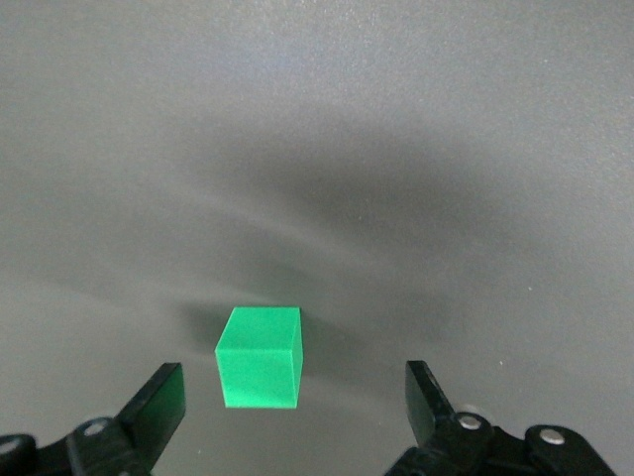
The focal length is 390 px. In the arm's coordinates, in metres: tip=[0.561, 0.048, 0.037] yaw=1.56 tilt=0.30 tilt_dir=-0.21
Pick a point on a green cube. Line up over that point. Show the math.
Green cube: pixel (261, 358)
Spot straight below the gripper: (300, 362)
Error right in the picture ≈ -0.017 m
Error up in the picture ≈ 0.007 m
Picture right, in the arm's axes = (cos(yaw), sin(yaw)) = (cos(1.56), sin(1.56)) = (0.011, 1.000)
Picture up, in the arm's axes = (-sin(yaw), cos(yaw)) = (-1.000, 0.011)
Move = error right × picture right + error up × picture up = -0.017 × (0.011, 1.000) + 0.007 × (-1.000, 0.011) = (-0.007, -0.017) m
New position = tip + move = (0.561, 0.048) + (-0.007, -0.017) = (0.554, 0.031) m
Length of the move = √((-0.007)² + (-0.017)²) = 0.018 m
Lined up to begin with (within 0.02 m)? 0.018 < 0.02, so yes
